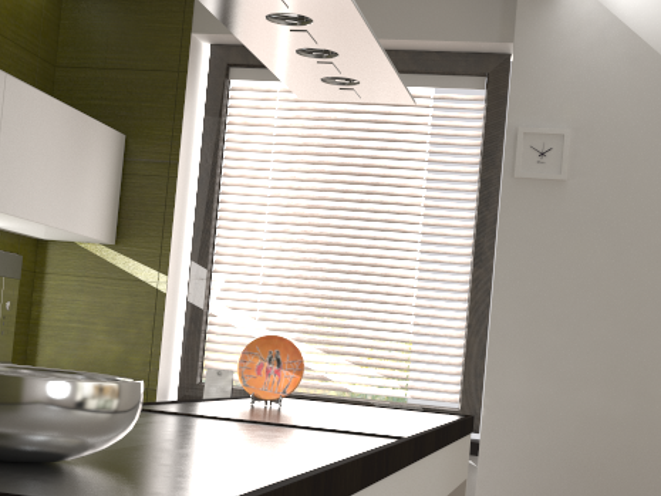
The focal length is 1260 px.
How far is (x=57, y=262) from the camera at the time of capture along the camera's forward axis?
495cm

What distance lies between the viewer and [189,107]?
16.3ft

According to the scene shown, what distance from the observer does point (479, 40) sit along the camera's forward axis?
4712 mm

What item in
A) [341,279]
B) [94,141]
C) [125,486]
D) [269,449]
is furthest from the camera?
[341,279]

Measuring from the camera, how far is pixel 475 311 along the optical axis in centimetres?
477

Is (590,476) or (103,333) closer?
(590,476)

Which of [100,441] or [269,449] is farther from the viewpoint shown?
[269,449]

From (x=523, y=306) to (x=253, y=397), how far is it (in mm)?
1422

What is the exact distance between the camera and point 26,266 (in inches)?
192

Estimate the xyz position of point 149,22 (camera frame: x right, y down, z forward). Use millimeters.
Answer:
(-712, -889, 4969)

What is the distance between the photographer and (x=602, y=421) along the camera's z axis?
438cm

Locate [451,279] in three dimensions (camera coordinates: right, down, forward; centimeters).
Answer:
(46, 12, 484)

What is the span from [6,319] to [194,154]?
1.00 meters

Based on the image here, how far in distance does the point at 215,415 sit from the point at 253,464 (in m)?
1.04

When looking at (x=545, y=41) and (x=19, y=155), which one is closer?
(x=19, y=155)

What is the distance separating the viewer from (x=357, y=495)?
6.38ft

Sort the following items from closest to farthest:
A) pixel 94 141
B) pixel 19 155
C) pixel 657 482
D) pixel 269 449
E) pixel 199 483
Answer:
pixel 199 483
pixel 269 449
pixel 19 155
pixel 657 482
pixel 94 141

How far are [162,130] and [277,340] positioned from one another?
172 cm

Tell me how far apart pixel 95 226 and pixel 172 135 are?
50cm

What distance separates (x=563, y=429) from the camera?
4405 millimetres

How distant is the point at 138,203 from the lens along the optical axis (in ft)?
16.1

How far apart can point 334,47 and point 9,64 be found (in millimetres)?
2109

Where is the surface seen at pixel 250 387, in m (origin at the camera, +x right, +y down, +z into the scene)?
(-0.22, 0.38, 3.39)
